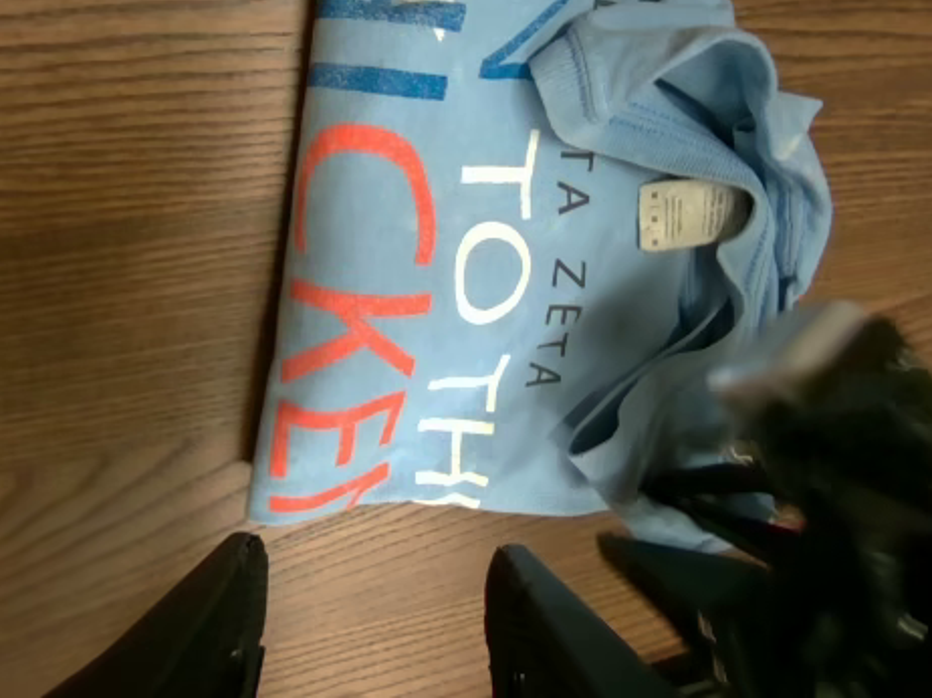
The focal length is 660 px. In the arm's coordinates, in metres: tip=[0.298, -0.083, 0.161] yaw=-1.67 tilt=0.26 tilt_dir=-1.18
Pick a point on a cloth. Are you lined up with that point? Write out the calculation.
Cloth: pixel (503, 343)
Going straight down, the gripper lands at: (284, 301)
Error right in the image ≈ 0.083 m
Error up in the image ≈ -0.022 m
Image right, in the arm's axes = (cos(yaw), sin(yaw)) = (cos(-1.67), sin(-1.67)) = (-0.099, -0.995)
Image up, in the arm's axes = (-sin(yaw), cos(yaw)) = (0.995, -0.099)
Move = error right × image right + error up × image up = 0.083 × (-0.099, -0.995) + (-0.022) × (0.995, -0.099) = (-0.030, -0.080) m
Target = tip + move = (0.298, -0.083) + (-0.030, -0.080) = (0.268, -0.163) m
Distance to move = √((-0.030)² + (-0.080)²) = 0.085 m
Lined up (within 0.02 m)? 0.085 ≥ 0.02, so no
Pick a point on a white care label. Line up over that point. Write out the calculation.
White care label: pixel (694, 210)
Going straight down, the gripper lands at: (284, 301)
Error right in the image ≈ 0.157 m
Error up in the image ≈ 0.028 m
Image right, in the arm's axes = (cos(yaw), sin(yaw)) = (cos(-1.67), sin(-1.67)) = (-0.099, -0.995)
Image up, in the arm's axes = (-sin(yaw), cos(yaw)) = (0.995, -0.099)
Move = error right × image right + error up × image up = 0.157 × (-0.099, -0.995) + 0.028 × (0.995, -0.099) = (0.012, -0.159) m
Target = tip + move = (0.298, -0.083) + (0.012, -0.159) = (0.310, -0.242) m
Distance to move = √(0.012² + (-0.159)²) = 0.159 m
Lined up before moving (within 0.02 m)? 0.159 ≥ 0.02, so no
